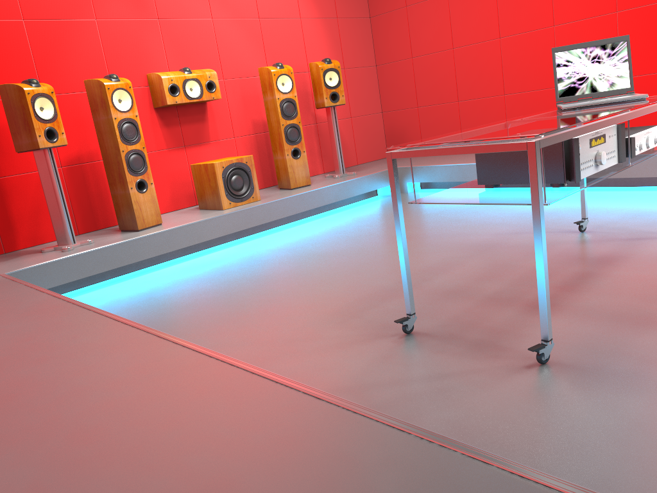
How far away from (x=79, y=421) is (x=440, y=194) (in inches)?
55.7

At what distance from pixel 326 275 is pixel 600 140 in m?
1.53

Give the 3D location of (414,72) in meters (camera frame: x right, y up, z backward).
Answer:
(0.89, 1.79, -5.88)

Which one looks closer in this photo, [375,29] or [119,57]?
[119,57]

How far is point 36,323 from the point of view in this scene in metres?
2.10

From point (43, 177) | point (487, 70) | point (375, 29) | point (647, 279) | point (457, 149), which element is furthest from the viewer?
point (375, 29)

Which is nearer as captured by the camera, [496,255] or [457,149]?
[457,149]

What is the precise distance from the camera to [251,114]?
514 cm

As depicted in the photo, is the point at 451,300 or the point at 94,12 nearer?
the point at 451,300

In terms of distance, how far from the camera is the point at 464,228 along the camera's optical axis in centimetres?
361

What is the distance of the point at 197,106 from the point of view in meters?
4.77

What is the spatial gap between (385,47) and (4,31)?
12.0 ft

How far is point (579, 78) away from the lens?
2.70 metres

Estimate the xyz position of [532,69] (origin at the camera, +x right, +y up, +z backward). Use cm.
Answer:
(179, 155, -499)

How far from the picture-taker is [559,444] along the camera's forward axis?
1345mm

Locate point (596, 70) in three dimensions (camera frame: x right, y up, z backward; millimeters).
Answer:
(1263, 827, -2682)

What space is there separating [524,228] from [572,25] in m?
2.27

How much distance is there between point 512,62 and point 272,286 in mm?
3409

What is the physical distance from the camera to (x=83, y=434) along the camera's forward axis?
1.22 m

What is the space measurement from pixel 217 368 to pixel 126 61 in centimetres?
357

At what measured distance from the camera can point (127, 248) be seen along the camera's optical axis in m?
3.61

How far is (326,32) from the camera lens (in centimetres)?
569

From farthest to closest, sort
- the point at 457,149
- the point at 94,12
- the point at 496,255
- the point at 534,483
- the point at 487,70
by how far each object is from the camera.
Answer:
1. the point at 487,70
2. the point at 94,12
3. the point at 496,255
4. the point at 457,149
5. the point at 534,483
